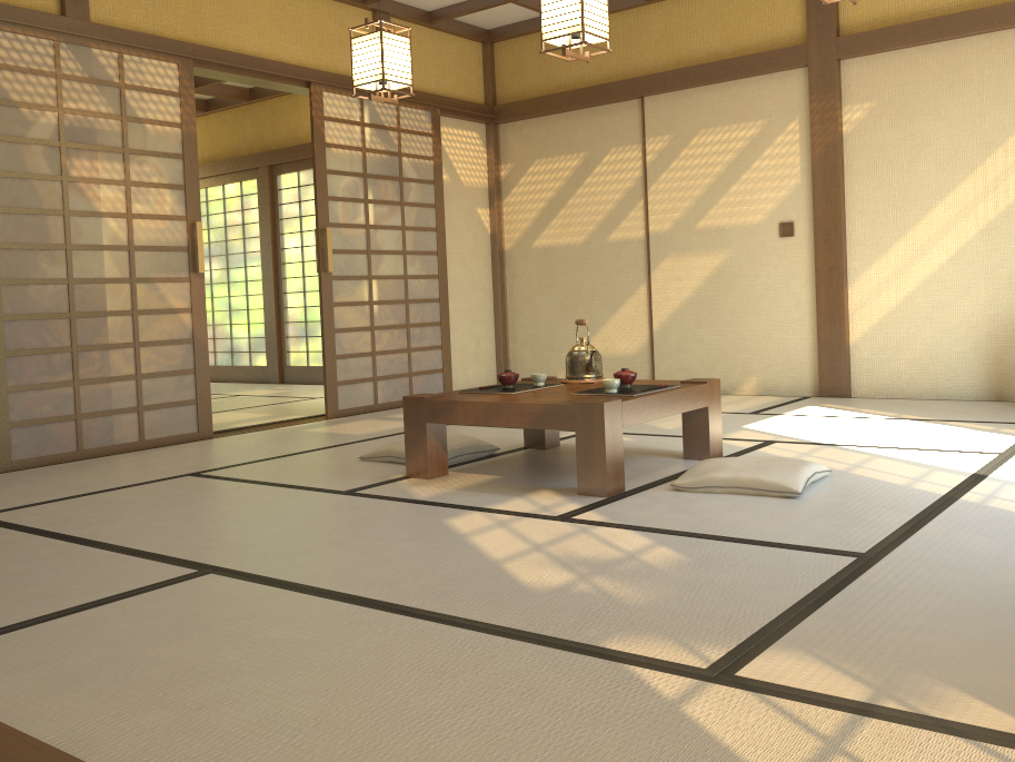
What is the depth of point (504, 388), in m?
4.442
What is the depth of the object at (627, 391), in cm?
412.1
